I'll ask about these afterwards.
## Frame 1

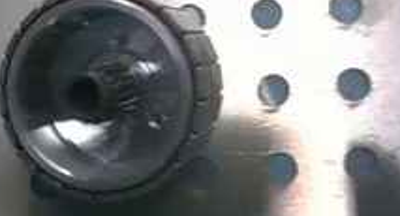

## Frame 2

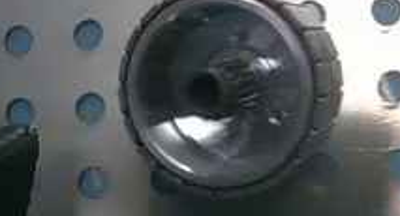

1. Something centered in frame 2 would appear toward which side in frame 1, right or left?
Left.
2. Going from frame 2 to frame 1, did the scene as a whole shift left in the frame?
Yes.
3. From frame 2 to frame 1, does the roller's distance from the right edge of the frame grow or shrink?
Grow.
